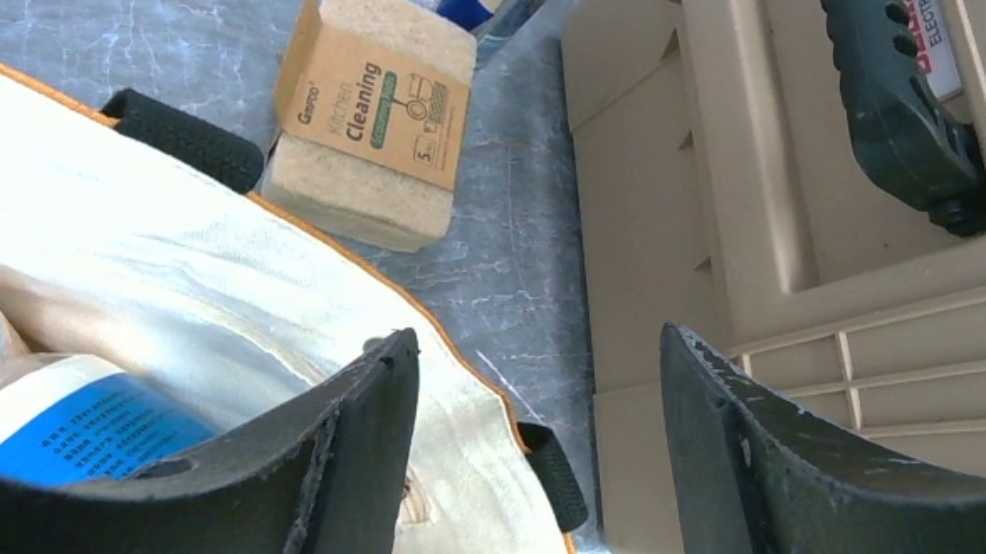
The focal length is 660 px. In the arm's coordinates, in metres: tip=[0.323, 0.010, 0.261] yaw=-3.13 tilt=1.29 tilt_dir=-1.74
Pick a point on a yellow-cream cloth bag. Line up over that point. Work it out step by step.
Yellow-cream cloth bag: at (140, 266)
Where the gripper would land: (288, 444)
Gap right in the picture ≈ -0.082 m
Gap up in the picture ≈ 0.028 m
Picture right, in the arm's axes = (cos(yaw), sin(yaw)) = (cos(-3.13), sin(-3.13)) = (-1.000, -0.012)
Picture up, in the arm's axes = (-sin(yaw), cos(yaw)) = (0.012, -1.000)
Move = gap right × picture right + gap up × picture up = -0.082 × (-1.000, -0.012) + 0.028 × (0.012, -1.000) = (0.082, -0.027) m
Goal = tip + move = (0.323, 0.010) + (0.082, -0.027) = (0.405, -0.017) m
Length of the move = √(0.082² + (-0.027)²) = 0.086 m
Lined up before the move (within 0.02 m)? 0.086 ≥ 0.02, so no
